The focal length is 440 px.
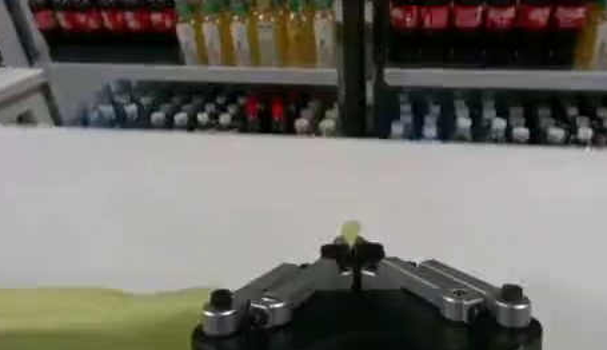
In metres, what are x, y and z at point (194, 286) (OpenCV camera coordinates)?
(-0.092, 0.094, 0.388)

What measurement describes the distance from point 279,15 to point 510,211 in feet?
2.659

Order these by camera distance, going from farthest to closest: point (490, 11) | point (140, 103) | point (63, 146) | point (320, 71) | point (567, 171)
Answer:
point (140, 103) → point (320, 71) → point (490, 11) → point (63, 146) → point (567, 171)

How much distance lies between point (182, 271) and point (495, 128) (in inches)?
33.58

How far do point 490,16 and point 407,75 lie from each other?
21.8 centimetres

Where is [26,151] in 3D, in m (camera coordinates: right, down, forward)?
(-0.385, -0.033, 0.647)

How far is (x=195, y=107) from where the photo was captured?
1.320 metres

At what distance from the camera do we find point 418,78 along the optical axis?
3.264 feet

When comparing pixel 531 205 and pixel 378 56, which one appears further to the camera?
pixel 378 56

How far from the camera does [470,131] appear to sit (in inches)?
41.14

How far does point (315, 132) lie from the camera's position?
3.914ft

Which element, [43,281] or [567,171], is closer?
[43,281]

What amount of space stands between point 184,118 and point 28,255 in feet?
2.817

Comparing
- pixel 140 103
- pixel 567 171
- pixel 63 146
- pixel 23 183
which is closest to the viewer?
pixel 567 171

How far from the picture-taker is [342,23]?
0.912 meters

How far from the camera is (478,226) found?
1.376 ft

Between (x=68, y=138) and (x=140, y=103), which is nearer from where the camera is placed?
(x=68, y=138)

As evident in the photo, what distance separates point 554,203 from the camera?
1.434ft

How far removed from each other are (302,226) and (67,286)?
213mm

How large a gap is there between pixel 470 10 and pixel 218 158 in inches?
26.78

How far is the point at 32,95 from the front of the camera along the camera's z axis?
102.5cm

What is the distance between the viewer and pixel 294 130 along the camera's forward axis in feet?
3.945

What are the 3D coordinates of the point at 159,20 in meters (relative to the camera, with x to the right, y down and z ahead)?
(-0.365, -0.394, 1.147)
